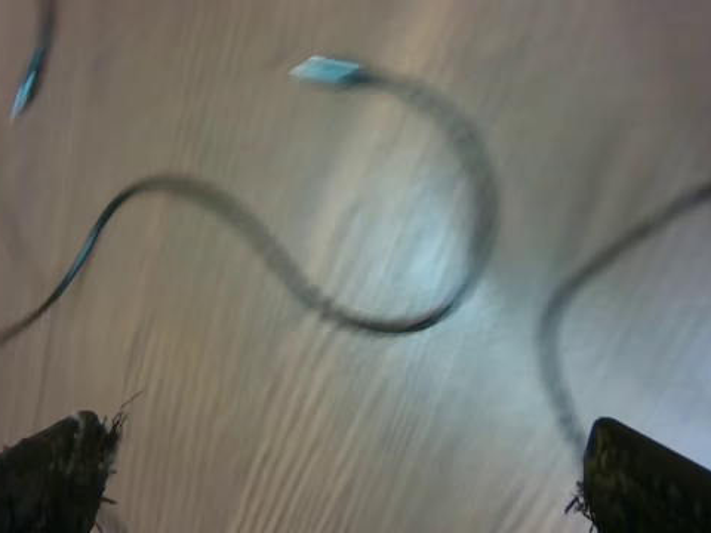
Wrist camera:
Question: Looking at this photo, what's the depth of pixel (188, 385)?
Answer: roughly 35.0 centimetres

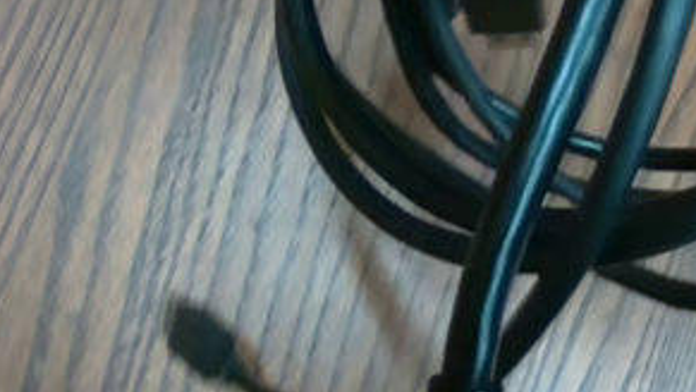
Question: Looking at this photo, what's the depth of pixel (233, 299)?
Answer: roughly 22.3 centimetres

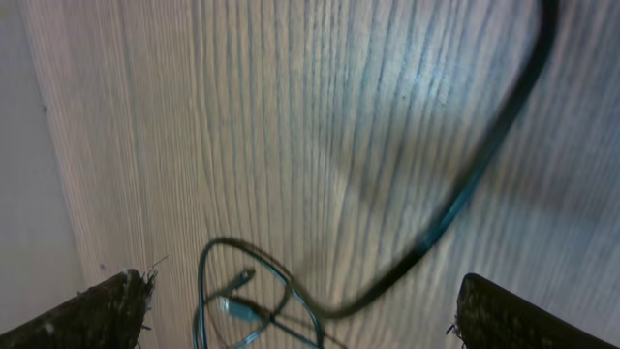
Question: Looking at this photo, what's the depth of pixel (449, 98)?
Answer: roughly 15.7 centimetres

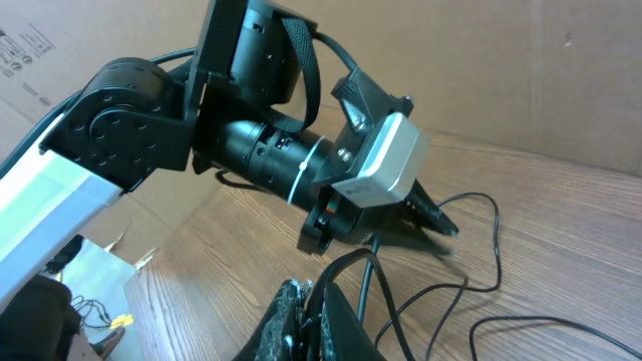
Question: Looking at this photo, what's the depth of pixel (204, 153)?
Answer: roughly 24.1 centimetres

